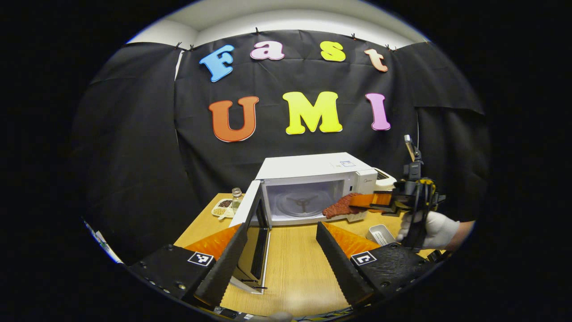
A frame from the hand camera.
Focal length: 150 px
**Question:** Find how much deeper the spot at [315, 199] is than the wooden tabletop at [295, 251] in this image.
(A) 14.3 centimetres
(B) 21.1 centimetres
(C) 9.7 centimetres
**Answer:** B

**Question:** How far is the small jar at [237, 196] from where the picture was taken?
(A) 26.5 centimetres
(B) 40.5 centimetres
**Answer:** B

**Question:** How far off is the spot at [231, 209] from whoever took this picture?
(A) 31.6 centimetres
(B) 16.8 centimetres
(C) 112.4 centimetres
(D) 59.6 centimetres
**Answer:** D

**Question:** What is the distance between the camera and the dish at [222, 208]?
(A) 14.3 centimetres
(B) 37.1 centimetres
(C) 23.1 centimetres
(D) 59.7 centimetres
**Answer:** D

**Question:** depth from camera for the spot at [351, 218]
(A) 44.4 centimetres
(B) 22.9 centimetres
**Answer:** A

